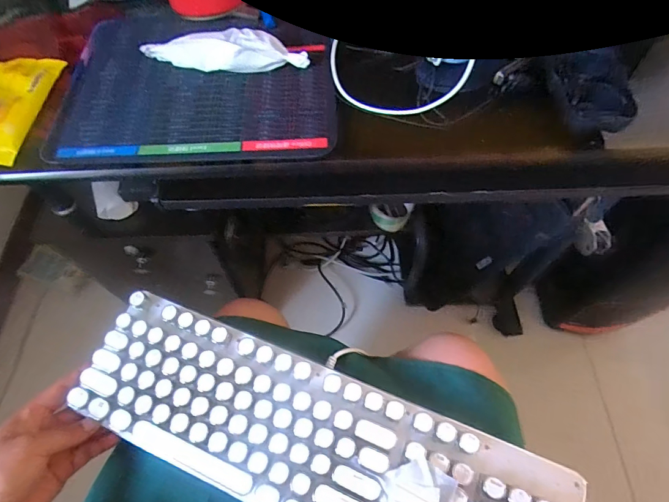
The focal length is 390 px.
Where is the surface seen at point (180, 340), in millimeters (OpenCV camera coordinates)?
(-147, 85, 362)

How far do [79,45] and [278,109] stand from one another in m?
0.240

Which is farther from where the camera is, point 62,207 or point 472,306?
point 472,306

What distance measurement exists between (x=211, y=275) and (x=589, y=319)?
2.698 feet

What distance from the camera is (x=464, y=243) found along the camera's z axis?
0.847 meters

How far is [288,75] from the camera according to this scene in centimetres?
37.4

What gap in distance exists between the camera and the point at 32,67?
362 mm

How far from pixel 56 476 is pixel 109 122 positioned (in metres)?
0.314

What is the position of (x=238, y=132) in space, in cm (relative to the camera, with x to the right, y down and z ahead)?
(-8.7, -10.6, 34.7)

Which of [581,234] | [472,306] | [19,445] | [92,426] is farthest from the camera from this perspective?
[472,306]

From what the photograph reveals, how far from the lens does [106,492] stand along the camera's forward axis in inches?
13.57

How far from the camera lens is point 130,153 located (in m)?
0.337

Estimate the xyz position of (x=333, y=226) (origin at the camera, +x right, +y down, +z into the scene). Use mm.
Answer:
(-5, -64, 1048)

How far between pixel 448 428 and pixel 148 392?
0.862ft

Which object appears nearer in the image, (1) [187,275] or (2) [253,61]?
(2) [253,61]

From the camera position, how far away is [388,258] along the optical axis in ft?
3.439

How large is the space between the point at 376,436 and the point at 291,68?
34.0cm

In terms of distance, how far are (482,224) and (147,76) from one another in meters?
0.676

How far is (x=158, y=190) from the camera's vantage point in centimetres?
39.7

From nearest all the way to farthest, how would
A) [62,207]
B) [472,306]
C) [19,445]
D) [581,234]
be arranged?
[19,445] < [62,207] < [581,234] < [472,306]

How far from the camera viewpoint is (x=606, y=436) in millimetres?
895

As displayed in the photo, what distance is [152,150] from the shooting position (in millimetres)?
328
